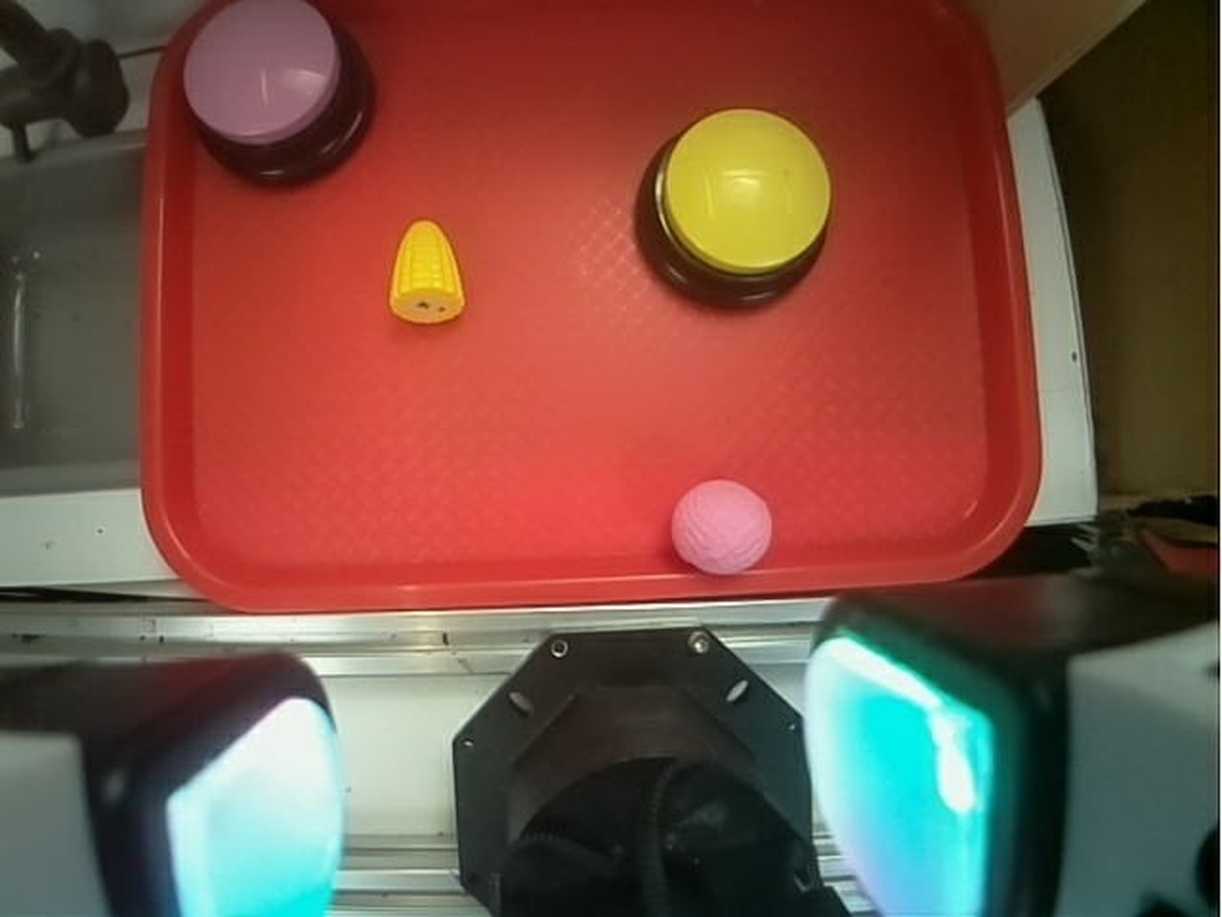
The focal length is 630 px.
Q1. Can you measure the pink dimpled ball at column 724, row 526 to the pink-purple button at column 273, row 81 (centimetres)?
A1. Somewhere around 26.8 cm.

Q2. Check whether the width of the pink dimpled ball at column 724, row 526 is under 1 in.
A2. no

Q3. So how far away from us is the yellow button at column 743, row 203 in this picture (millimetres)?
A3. 252 mm from the camera.

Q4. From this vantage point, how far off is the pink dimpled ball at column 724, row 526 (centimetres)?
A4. About 25.4 cm from the camera.

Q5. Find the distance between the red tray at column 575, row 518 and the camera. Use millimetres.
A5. Around 280 mm.

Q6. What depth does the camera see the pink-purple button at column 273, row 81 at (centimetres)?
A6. 25.7 cm or so.

